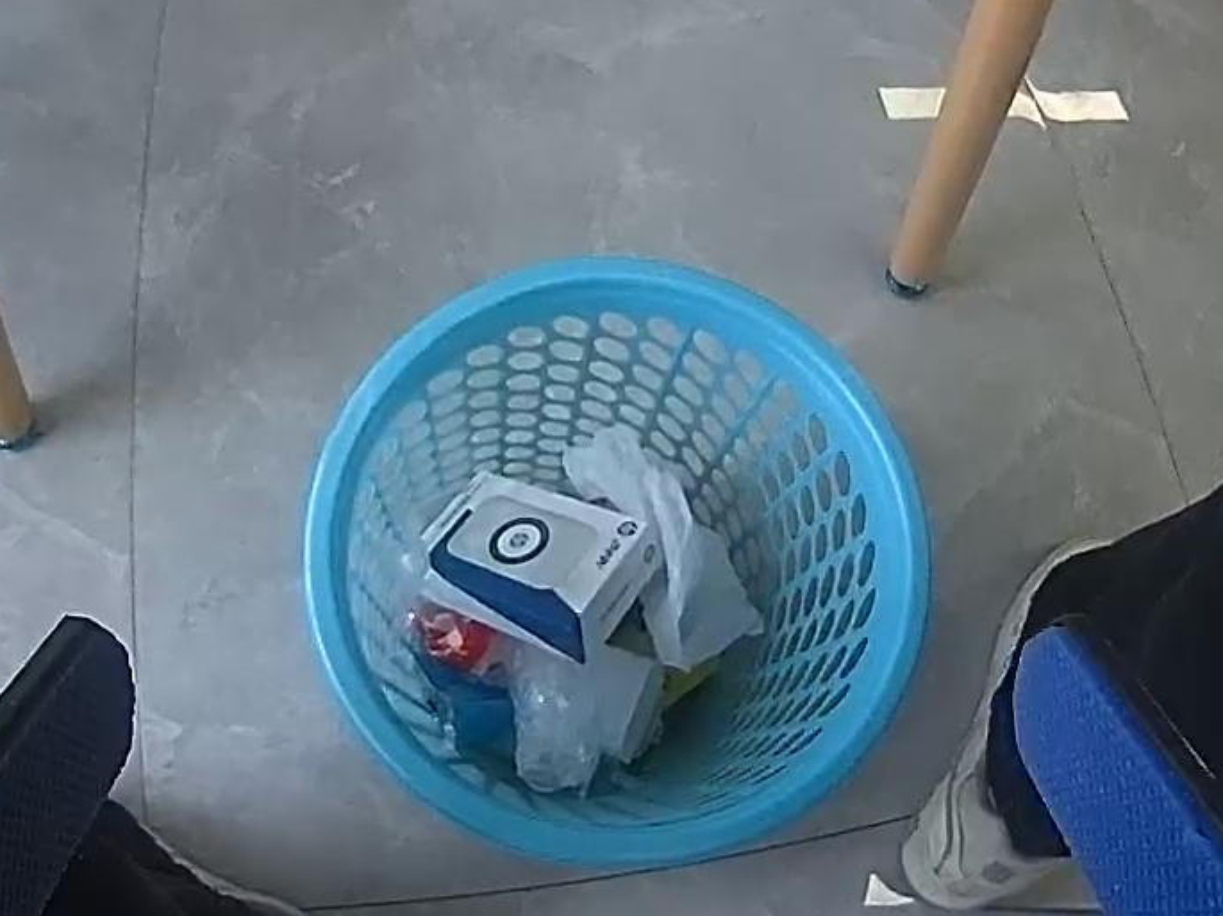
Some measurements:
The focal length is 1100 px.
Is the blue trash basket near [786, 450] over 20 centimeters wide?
yes
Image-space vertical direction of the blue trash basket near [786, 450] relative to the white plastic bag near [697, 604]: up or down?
up
